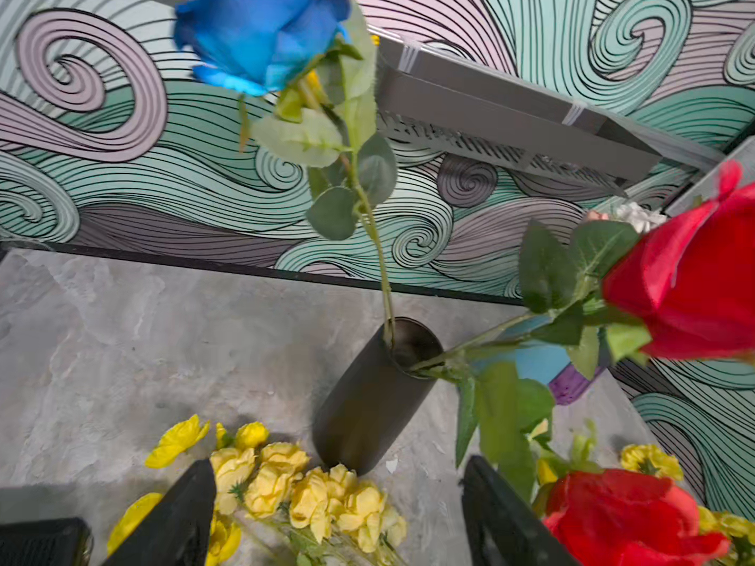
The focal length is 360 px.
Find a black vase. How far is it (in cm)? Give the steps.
Pixel: (371, 404)
Edge pixels: (345, 373), (409, 420)
Apparent size = sqrt((409 - 345)^2 + (420 - 373)^2) = 79 px
Real size: about 8.3 cm
Depth = focal length * real size / apparent size = 360 * 8.3 / 79 = 37.8 cm
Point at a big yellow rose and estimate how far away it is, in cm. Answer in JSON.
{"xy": [230, 462], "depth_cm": 38.2}
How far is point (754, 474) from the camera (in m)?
0.593
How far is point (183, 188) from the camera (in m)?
0.564
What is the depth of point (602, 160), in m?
0.447
